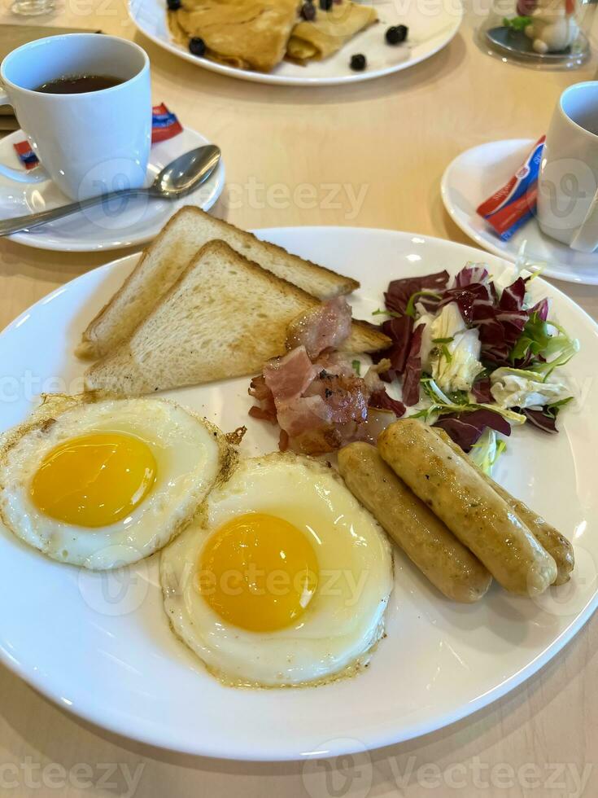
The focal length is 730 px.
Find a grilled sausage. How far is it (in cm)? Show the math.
Location: (467, 506)
Edges: (389, 427), (545, 588)
Span in the image = √((545 - 389)² + (588 - 427)²) = 224 px
Actual span ≈ 9.0 cm
Distance from the camera = focal length · actual span / span in the image = 730 · 9.0 / 224 = 29.3 cm
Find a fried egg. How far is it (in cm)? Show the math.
Location: (279, 576)
Edges: (245, 686), (316, 461)
Span in the image = √((316 - 245)² + (686 - 461)²) = 236 px
Actual span ≈ 9.7 cm
Distance from the camera = focal length · actual span / span in the image = 730 · 9.7 / 236 = 30.0 cm
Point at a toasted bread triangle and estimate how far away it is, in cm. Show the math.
Location: (212, 326)
Edges: (88, 370), (310, 295)
Span in the image = √((310 - 88)² + (370 - 295)²) = 234 px
Actual span ≈ 12.3 cm
Distance from the camera = focal length · actual span / span in the image = 730 · 12.3 / 234 = 38.4 cm
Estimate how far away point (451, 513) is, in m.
0.296
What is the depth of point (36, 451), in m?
0.326
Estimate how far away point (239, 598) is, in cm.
29.5
